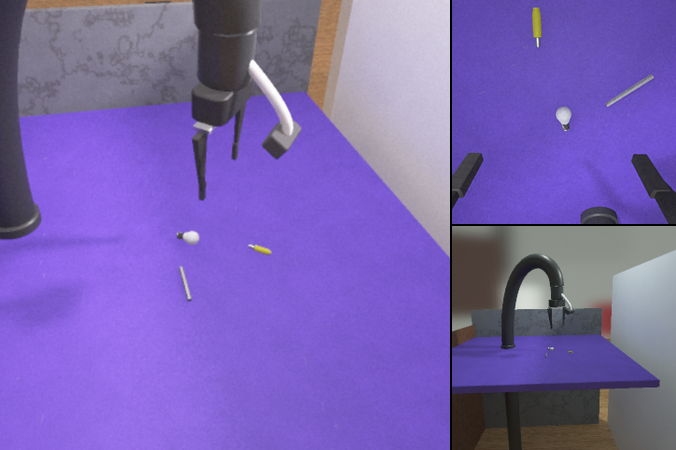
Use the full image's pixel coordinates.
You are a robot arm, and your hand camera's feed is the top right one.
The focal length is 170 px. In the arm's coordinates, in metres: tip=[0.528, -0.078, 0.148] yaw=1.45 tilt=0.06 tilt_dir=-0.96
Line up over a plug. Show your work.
Plug: at (537, 25)
Spot straight below the gripper: (562, 82)
Error right in the image: about -0.030 m
Error up in the image: about 0.067 m
Image right, in the arm's axes = (cos(yaw), sin(yaw)) = (cos(1.45), sin(1.45)) = (0.121, 0.993)
Image up, in the arm's axes = (-sin(yaw), cos(yaw)) = (-0.993, 0.121)
Move = error right * image right + error up * image up = -0.030 * (0.121, 0.993) + 0.067 * (-0.993, 0.121) = (-0.070, -0.022) m
Target = tip + move = (0.528, -0.078) + (-0.070, -0.022) = (0.458, -0.100) m
Length of the move = sqrt((-0.070)^2 + (-0.022)^2) = 0.073 m
Lined up before moving (within 0.02 m)? 0.073 >= 0.02, so no
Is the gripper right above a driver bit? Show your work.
Driver bit: at (629, 90)
Spot straight below the gripper: (562, 82)
Error right in the image: about 0.090 m
Error up in the image: about -0.006 m
Image right, in the arm's axes = (cos(yaw), sin(yaw)) = (cos(1.45), sin(1.45)) = (0.121, 0.993)
Image up, in the arm's axes = (-sin(yaw), cos(yaw)) = (-0.993, 0.121)
Move = error right * image right + error up * image up = 0.090 * (0.121, 0.993) + (-0.006) * (-0.993, 0.121) = (0.017, 0.089) m
Target = tip + move = (0.528, -0.078) + (0.017, 0.089) = (0.545, 0.011) m
Length of the move = sqrt(0.017^2 + 0.089^2) = 0.091 m
Lined up (within 0.02 m)? 0.091 >= 0.02, so no
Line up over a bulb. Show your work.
Bulb: at (564, 117)
Spot straight below the gripper: (562, 82)
Error right in the image: about 0.003 m
Error up in the image: about -0.042 m
Image right, in the arm's axes = (cos(yaw), sin(yaw)) = (cos(1.45), sin(1.45)) = (0.121, 0.993)
Image up, in the arm's axes = (-sin(yaw), cos(yaw)) = (-0.993, 0.121)
Move = error right * image right + error up * image up = 0.003 * (0.121, 0.993) + (-0.042) * (-0.993, 0.121) = (0.042, -0.002) m
Target = tip + move = (0.528, -0.078) + (0.042, -0.002) = (0.570, -0.080) m
Length of the move = sqrt(0.042^2 + (-0.002)^2) = 0.042 m
Lined up before moving (within 0.02 m)? 0.042 >= 0.02, so no
